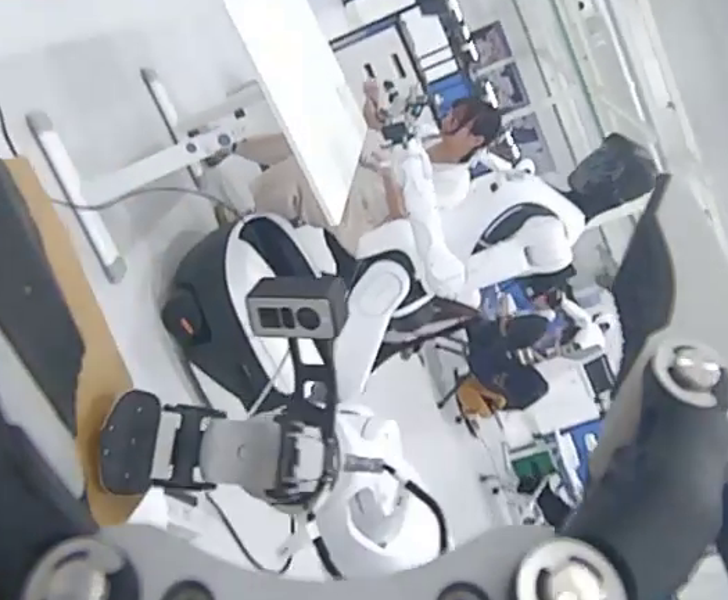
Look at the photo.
Operator: what depth is pixel (653, 541) at
Robot: 0.07 m.
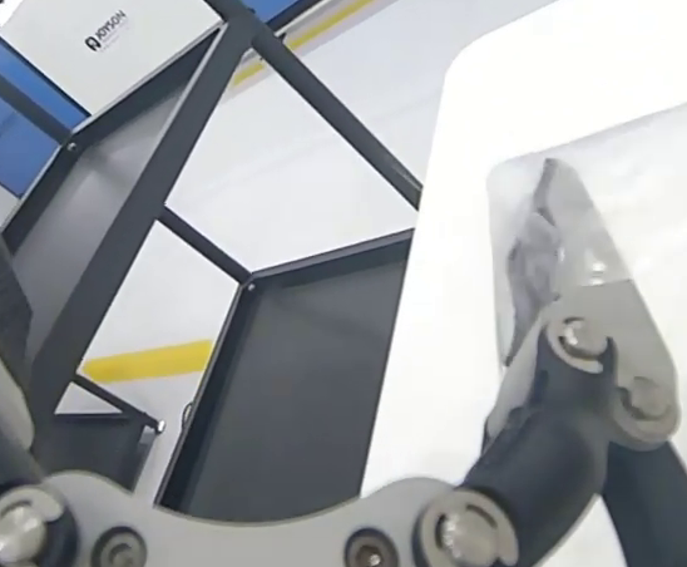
Operator: what depth is pixel (159, 112) at
Robot: 0.50 m.
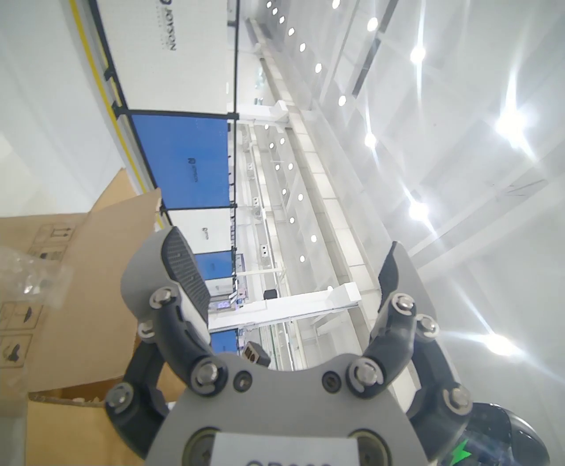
Operator: what depth is pixel (139, 289) at
Robot: 0.08 m.
